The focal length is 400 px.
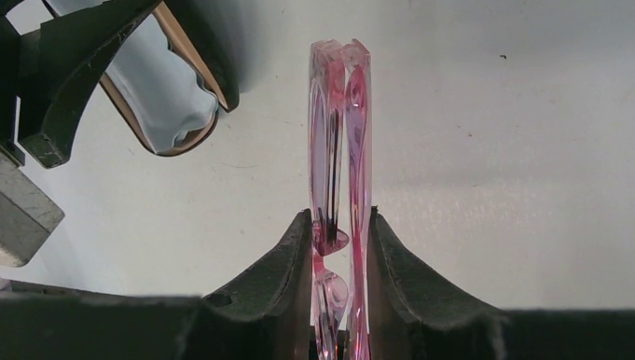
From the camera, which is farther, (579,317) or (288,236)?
(288,236)

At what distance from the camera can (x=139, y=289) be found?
0.472m

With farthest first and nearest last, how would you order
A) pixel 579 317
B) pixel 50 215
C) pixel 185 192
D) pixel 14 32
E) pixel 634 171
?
pixel 185 192 > pixel 14 32 > pixel 634 171 > pixel 50 215 > pixel 579 317

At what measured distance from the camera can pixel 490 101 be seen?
199mm

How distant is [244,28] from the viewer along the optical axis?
26.2 centimetres

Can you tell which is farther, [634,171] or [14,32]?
[14,32]

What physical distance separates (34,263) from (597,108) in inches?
27.99

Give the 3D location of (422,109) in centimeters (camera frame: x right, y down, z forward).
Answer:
(5.9, -3.9, 21.9)

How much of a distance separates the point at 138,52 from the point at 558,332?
0.335m

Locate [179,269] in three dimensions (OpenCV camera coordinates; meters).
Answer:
(-0.137, 0.089, 0.412)

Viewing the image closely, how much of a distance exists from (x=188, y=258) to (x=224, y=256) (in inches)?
2.01

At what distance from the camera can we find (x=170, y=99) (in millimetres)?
307

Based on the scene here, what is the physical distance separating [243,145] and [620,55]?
0.764 ft

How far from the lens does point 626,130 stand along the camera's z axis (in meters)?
0.172

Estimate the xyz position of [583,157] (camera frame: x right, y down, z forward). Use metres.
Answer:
(0.129, -0.011, 0.185)

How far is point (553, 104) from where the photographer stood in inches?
7.24

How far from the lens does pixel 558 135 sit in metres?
0.188

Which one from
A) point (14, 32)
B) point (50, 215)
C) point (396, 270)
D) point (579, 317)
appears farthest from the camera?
point (14, 32)

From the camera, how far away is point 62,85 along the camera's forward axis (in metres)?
0.197

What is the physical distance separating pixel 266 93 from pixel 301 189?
7.1cm

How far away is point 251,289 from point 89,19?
21.7cm

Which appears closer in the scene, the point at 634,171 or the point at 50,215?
the point at 50,215

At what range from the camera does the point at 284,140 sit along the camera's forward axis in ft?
0.915
